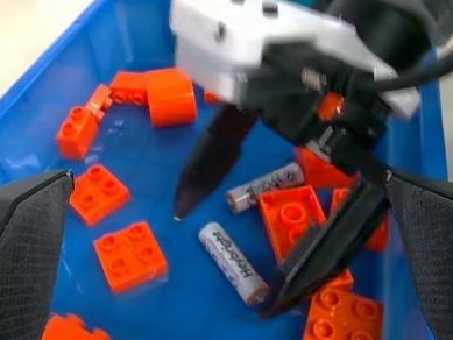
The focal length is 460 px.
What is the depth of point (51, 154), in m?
0.294
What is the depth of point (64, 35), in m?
0.308
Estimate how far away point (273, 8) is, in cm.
16.2
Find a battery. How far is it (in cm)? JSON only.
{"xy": [248, 283], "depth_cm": 21.3}
